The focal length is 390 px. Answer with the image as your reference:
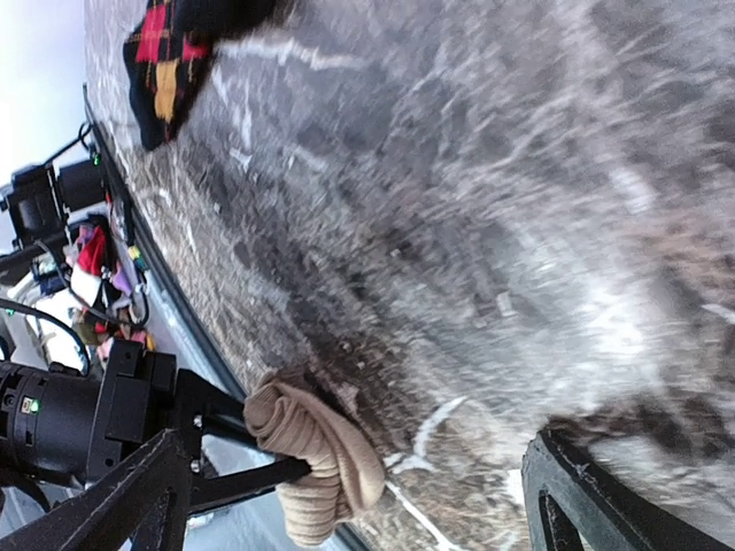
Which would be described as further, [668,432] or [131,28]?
[131,28]

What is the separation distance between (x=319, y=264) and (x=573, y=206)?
0.300ft

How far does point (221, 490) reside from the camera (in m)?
0.141

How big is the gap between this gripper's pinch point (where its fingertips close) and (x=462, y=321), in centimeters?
4.9

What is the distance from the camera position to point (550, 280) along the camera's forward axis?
0.251ft

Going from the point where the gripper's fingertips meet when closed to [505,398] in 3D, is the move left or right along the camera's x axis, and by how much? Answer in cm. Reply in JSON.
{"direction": "right", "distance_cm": 4.0}

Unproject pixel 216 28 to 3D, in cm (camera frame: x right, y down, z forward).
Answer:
(-4.7, -8.2, 10.7)

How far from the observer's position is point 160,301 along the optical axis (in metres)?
0.392

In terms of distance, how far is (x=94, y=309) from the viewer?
1.926ft

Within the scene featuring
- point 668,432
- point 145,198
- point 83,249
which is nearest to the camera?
point 668,432

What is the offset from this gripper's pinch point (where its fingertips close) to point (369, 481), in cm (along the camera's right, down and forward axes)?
(0.5, 4.2, 6.8)

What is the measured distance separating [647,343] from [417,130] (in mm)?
69

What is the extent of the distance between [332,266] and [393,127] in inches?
2.20

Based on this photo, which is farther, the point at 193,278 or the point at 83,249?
the point at 83,249

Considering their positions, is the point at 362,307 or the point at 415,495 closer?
the point at 362,307

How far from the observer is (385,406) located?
0.467 feet

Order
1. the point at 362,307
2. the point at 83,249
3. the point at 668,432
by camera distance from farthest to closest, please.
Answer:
the point at 83,249
the point at 362,307
the point at 668,432

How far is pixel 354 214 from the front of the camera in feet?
0.380

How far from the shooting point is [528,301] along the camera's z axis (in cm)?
8.2

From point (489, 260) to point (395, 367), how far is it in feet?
0.187

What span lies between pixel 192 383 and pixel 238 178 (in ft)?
0.310

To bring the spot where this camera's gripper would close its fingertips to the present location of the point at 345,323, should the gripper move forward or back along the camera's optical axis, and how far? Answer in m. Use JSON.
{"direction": "forward", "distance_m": 0.047}

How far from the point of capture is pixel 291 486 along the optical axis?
0.544 feet

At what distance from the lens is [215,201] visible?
192mm

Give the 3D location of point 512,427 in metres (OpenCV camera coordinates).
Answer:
(0.044, 0.042, 0.098)

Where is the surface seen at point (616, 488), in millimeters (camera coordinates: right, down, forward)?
(55, 45, 62)

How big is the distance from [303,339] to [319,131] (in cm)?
9.3
